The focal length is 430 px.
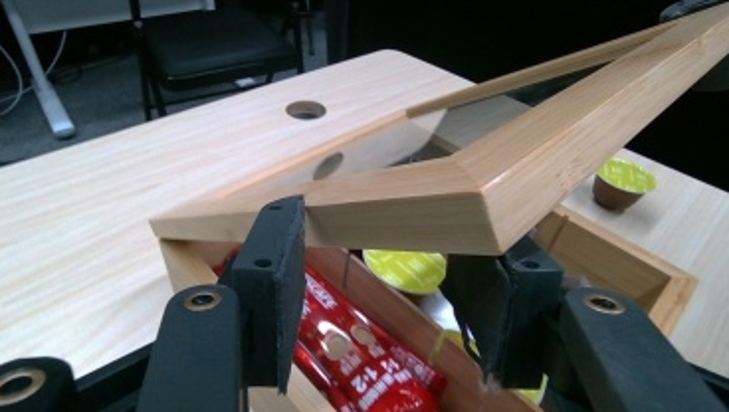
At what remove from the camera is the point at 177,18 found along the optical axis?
128.9 centimetres

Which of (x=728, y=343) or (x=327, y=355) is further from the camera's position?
(x=728, y=343)

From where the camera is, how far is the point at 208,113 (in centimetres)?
50.2

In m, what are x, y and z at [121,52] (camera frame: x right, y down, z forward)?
(-1.204, -0.763, 2.060)

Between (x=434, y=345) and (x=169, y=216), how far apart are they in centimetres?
15.7

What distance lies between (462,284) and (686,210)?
1.510 feet

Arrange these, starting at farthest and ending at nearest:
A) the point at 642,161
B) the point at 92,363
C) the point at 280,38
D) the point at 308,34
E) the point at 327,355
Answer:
the point at 308,34, the point at 280,38, the point at 642,161, the point at 92,363, the point at 327,355

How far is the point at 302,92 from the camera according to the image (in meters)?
0.565

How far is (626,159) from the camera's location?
500 millimetres

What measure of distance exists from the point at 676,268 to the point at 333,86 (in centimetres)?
44.2

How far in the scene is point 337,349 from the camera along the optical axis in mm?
219

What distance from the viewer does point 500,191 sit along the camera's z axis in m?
0.074

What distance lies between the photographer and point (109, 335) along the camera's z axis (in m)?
0.273

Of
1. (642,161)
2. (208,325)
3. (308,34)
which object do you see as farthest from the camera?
(308,34)

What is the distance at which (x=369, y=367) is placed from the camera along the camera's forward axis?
0.699 feet

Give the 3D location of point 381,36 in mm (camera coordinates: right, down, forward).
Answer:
(57, -589, 1501)

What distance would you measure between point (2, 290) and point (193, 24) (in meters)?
1.176

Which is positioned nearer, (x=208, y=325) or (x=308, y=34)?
(x=208, y=325)

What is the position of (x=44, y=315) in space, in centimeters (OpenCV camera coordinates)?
(-21.9, 7.5, 27.8)

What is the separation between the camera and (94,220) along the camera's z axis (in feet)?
1.152

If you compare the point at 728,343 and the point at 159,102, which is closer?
the point at 728,343

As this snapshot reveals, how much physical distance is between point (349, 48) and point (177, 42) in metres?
0.693
